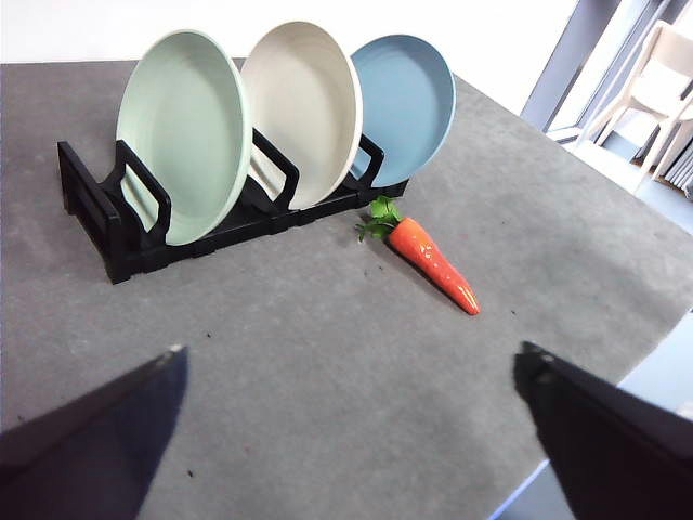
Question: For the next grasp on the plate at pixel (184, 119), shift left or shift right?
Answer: Left

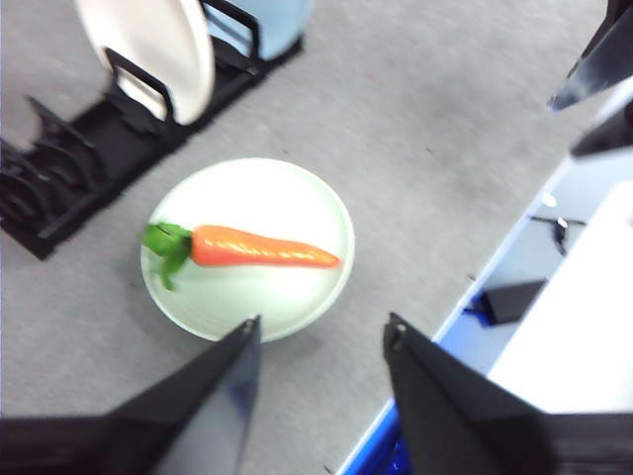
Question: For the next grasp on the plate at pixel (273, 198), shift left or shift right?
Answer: Left

